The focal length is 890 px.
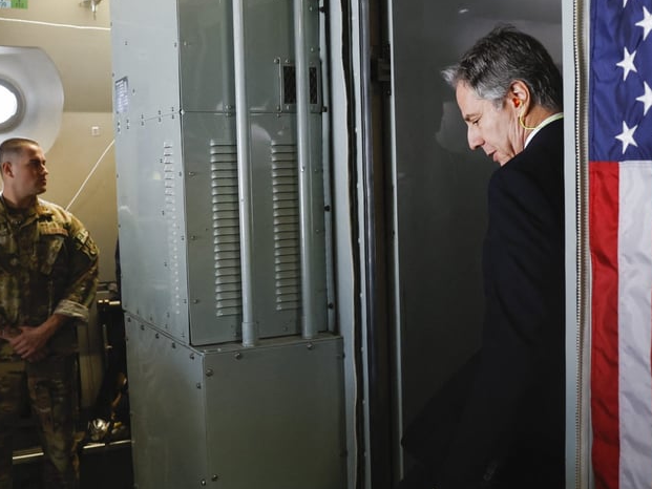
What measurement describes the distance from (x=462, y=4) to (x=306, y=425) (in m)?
1.48

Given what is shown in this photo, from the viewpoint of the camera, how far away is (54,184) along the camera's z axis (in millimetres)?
5228

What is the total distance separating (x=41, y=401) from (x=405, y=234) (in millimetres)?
2659

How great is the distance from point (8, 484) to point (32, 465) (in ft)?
0.94

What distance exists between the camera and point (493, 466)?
2.07 metres

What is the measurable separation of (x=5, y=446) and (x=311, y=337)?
2.42m

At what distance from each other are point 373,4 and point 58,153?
2983 millimetres

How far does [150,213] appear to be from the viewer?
3.20m

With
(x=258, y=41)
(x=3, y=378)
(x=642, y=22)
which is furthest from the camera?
(x=3, y=378)

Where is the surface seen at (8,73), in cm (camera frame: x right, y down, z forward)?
(-175, -95, 507)

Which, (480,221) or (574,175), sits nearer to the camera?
(574,175)

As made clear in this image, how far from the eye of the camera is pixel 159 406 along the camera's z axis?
3243 mm

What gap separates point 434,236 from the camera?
2.87 m

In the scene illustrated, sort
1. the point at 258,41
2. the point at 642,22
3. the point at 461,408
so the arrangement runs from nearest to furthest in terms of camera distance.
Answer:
the point at 642,22, the point at 461,408, the point at 258,41

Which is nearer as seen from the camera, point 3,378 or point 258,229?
point 258,229

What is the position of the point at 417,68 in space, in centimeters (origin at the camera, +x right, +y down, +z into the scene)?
(29, -56, 283)

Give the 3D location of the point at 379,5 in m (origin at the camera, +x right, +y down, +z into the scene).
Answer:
(0.17, -0.76, 2.80)

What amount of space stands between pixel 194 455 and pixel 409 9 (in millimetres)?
1588

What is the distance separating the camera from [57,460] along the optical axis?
469cm

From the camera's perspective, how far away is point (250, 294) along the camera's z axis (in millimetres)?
2866

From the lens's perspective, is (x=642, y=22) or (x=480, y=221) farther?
(x=480, y=221)

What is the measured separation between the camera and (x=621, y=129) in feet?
5.54

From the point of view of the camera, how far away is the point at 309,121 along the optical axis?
2906 mm
